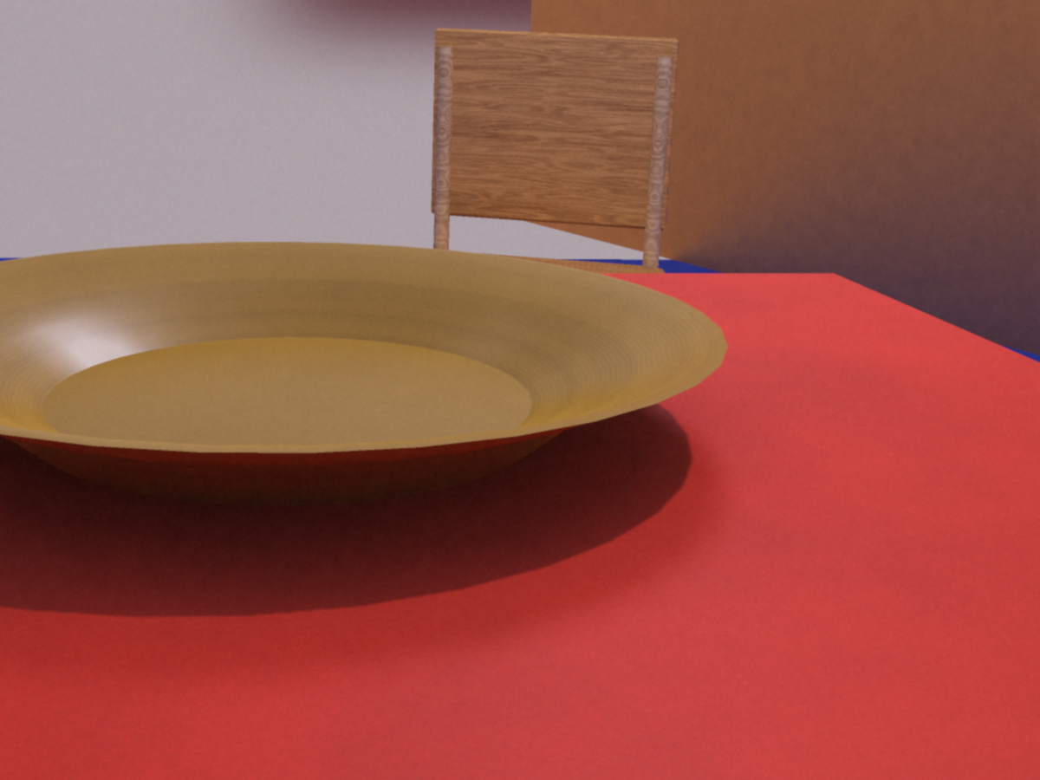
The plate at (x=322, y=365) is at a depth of 262mm.
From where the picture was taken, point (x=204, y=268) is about 296mm away.
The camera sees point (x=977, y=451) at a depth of 238mm.
